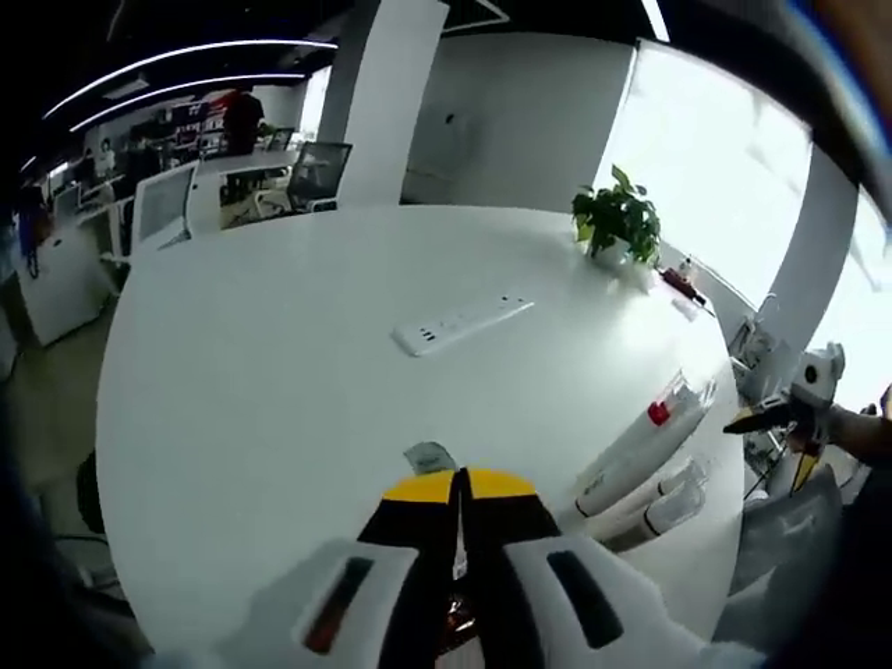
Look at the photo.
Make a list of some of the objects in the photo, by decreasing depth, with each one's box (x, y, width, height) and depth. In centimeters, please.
- black office chair: [266, 127, 29, 25], 239.1 cm
- black office chair: [286, 142, 67, 71], 157.3 cm
- dark red object: [661, 269, 44, 38], 114.8 cm
- green potted plant: [573, 166, 88, 106], 79.9 cm
- white power strip: [393, 293, 141, 64], 40.3 cm
- dark red object: [647, 401, 23, 25], 18.9 cm

